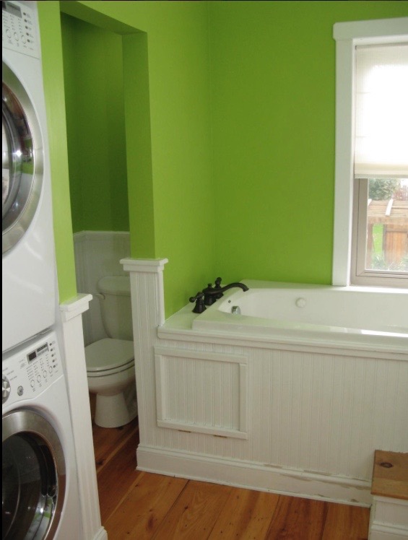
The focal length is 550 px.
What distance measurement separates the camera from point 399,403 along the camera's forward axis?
6.88ft

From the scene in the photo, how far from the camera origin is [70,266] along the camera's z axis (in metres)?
1.74

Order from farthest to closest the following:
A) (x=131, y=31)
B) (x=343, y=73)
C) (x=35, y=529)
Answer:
(x=343, y=73), (x=131, y=31), (x=35, y=529)

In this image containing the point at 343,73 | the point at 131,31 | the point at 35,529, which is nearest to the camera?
the point at 35,529

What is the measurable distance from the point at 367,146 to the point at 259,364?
50.1 inches

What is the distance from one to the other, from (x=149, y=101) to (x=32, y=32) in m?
0.79

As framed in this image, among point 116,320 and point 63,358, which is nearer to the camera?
point 63,358

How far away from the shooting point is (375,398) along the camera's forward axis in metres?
2.13

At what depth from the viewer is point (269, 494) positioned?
231 cm

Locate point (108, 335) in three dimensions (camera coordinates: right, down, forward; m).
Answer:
(-0.55, 0.37, 3.18)

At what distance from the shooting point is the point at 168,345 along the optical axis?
7.88 ft

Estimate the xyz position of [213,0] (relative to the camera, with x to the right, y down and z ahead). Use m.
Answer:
(0.01, -0.34, 0.70)

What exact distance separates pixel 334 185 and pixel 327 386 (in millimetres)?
1094

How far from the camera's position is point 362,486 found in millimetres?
2195

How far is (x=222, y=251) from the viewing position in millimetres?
3066

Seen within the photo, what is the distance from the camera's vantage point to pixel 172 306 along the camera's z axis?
2529 mm

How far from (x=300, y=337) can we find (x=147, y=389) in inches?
29.0

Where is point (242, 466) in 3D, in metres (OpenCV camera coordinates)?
(0.17, 0.83, 2.35)

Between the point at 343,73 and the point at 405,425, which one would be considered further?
the point at 343,73

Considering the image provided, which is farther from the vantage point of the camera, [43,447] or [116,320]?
[116,320]

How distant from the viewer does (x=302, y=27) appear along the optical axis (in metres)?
1.39

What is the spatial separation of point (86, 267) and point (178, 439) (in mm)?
1275

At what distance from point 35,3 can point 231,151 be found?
5.41 feet
